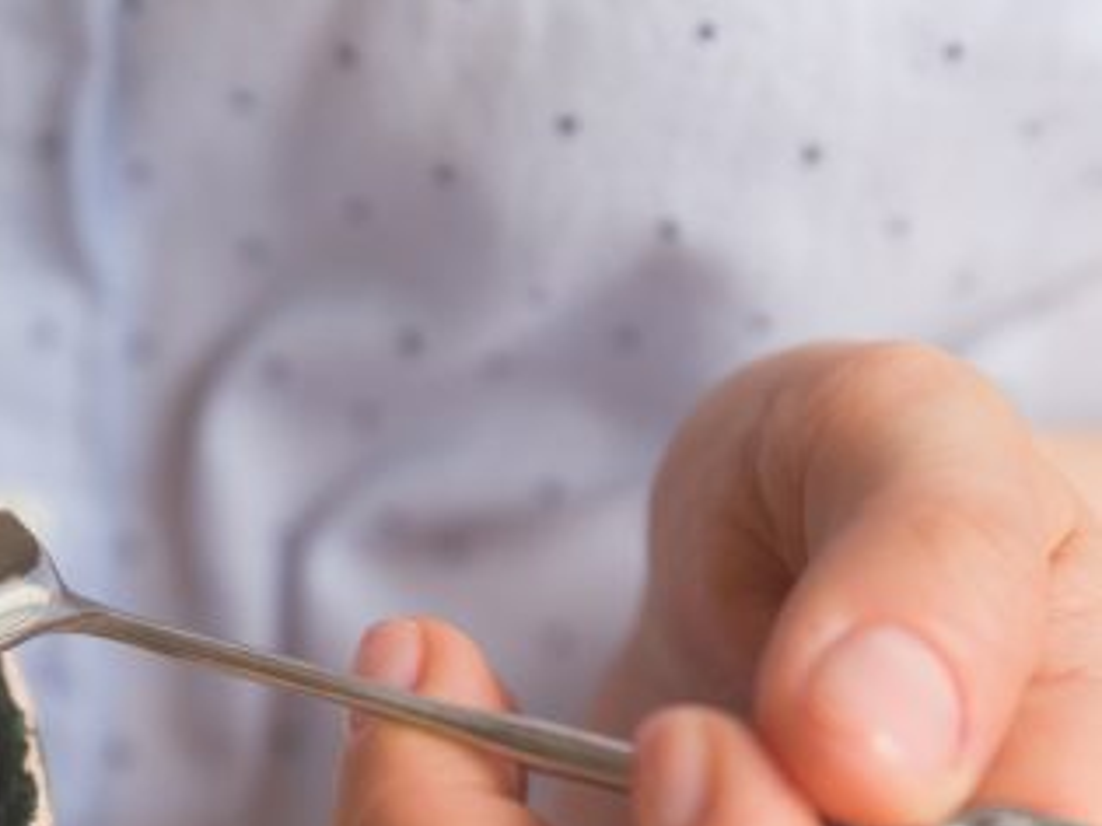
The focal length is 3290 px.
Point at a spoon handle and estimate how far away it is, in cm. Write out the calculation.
Pixel: (383, 698)
Endpoints: (75, 614), (627, 768)
Span in pixels = sqrt((627 - 75)**2 + (768 - 614)**2) = 573 px
Physical span ~ 5.7 cm
Depth = focal length * physical span / span in pixels = 3290 * 5.7 / 573 = 32.7 cm
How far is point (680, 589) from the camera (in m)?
0.390
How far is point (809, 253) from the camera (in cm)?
41.6
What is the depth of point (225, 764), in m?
0.442
